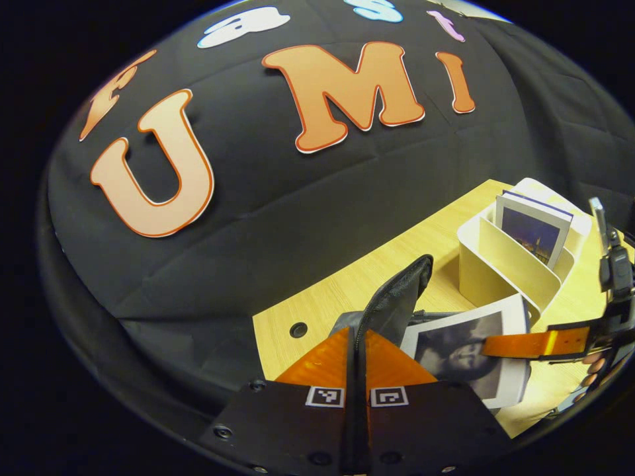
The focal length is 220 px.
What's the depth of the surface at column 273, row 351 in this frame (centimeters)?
49.6 centimeters
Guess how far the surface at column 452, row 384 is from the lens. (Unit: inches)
2.1 inches
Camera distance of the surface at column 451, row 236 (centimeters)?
56.0 centimeters
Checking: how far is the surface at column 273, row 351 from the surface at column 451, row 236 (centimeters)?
65.4 centimeters
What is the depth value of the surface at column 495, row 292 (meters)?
0.266 meters
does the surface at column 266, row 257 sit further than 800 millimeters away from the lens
no
